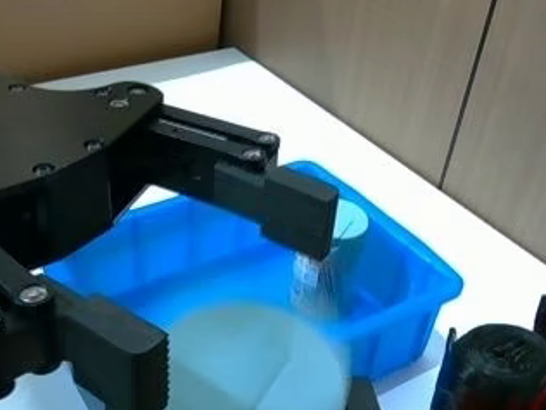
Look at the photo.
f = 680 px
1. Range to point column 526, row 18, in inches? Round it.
~22 in
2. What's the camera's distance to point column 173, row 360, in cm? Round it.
~15 cm
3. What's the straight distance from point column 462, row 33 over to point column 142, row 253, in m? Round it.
~0.34 m
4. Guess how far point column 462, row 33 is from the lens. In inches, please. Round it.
~24 in
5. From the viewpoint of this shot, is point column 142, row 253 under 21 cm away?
nope
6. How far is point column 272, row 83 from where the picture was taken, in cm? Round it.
~84 cm
